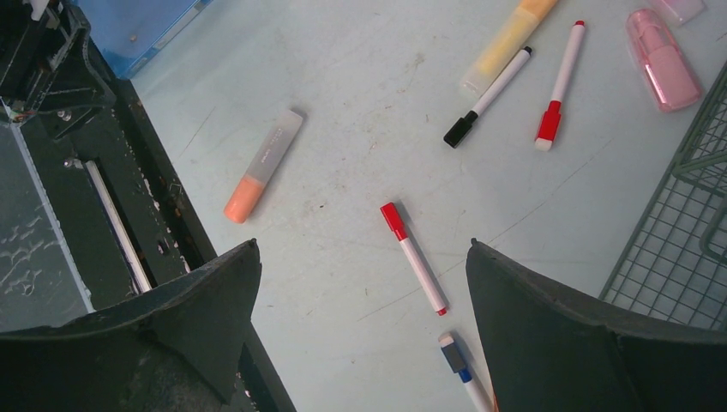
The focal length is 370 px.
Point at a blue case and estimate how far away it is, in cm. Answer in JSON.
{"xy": [135, 25], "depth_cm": 40.2}
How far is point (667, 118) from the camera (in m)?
0.290
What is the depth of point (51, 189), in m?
0.414
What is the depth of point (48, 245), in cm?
40.9
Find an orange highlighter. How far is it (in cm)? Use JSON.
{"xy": [249, 192], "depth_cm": 34.6}
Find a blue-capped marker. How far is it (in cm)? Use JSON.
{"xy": [450, 351], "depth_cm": 30.1}
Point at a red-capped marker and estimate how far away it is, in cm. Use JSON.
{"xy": [389, 212], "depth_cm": 32.0}
